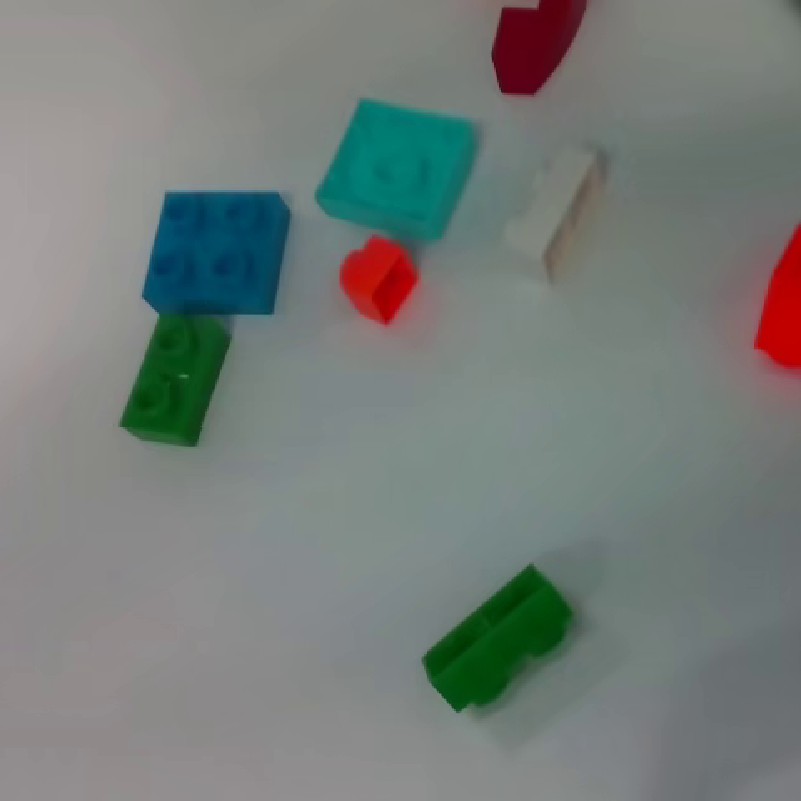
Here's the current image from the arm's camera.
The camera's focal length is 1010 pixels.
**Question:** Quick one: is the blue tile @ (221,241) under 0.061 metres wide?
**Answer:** Yes.

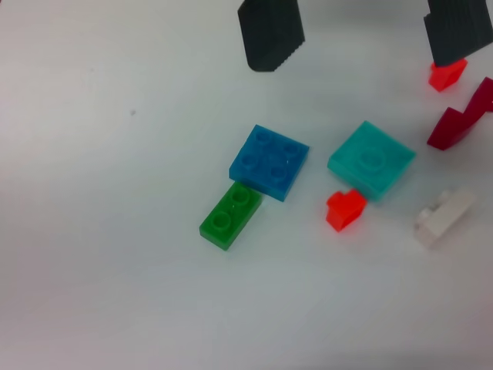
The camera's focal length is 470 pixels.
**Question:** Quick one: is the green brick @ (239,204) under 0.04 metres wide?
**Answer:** Yes.

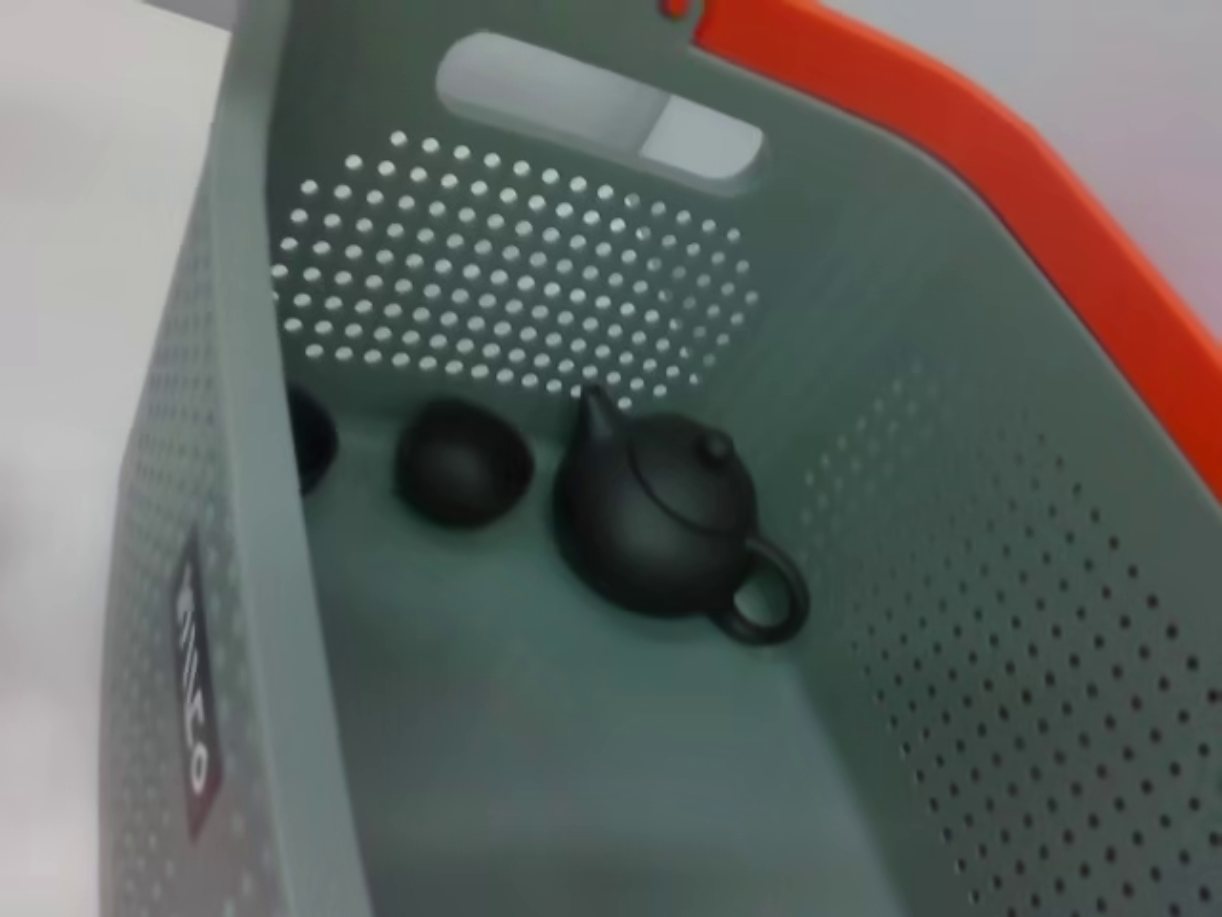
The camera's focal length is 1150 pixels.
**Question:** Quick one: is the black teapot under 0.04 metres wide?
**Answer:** No.

